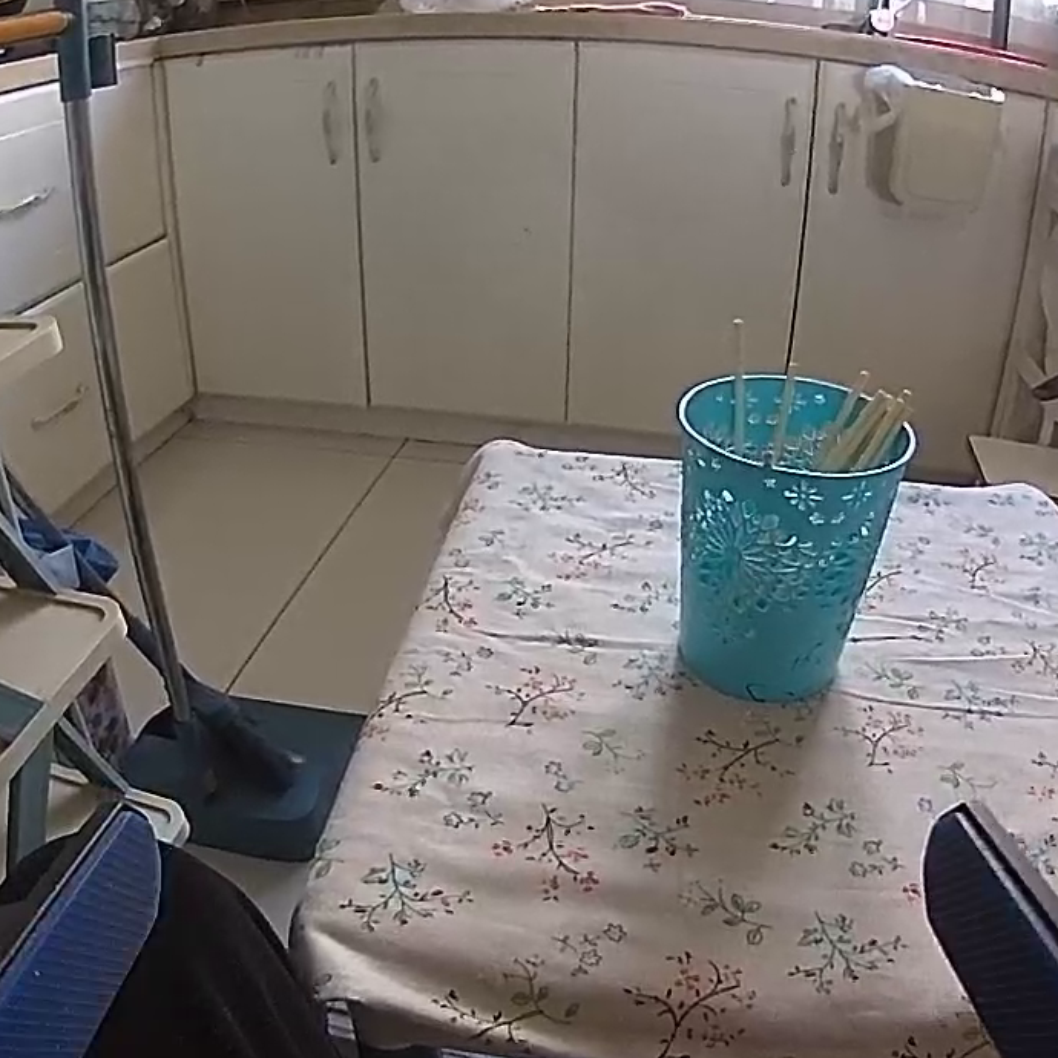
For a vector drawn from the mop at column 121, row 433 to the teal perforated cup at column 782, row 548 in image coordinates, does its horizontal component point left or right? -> Right.
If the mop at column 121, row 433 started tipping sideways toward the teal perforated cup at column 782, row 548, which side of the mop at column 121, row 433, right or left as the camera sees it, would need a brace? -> Right.
